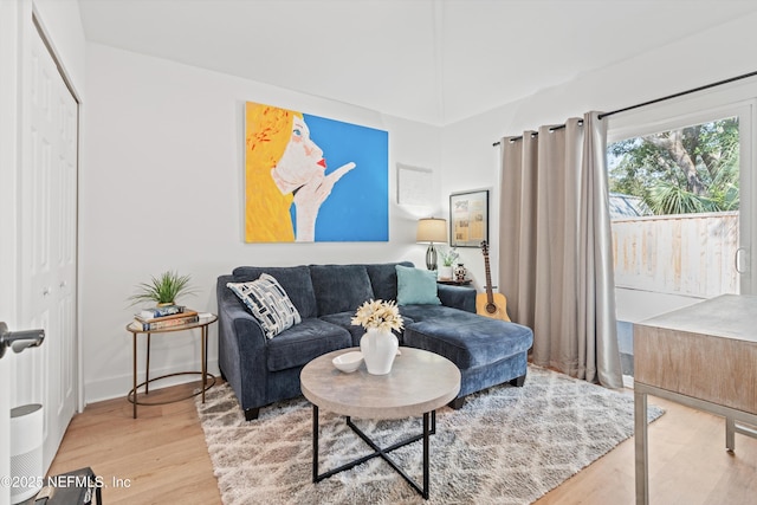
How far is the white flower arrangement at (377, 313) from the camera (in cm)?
180.5
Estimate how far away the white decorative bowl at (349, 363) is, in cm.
184.5
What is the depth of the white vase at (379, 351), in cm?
178.9
